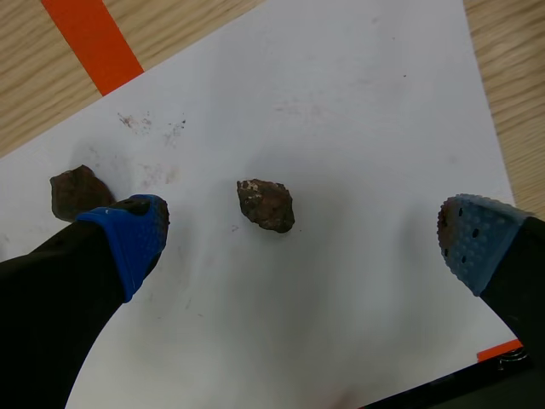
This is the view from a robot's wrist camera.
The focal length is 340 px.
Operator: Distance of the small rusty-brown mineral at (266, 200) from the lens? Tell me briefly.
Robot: Looks like 5.2 in.
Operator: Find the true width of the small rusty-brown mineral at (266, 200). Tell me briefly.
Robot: Approximately 0.8 in.
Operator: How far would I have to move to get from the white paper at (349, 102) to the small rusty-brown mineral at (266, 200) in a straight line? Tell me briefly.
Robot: Approximately 2.1 in.
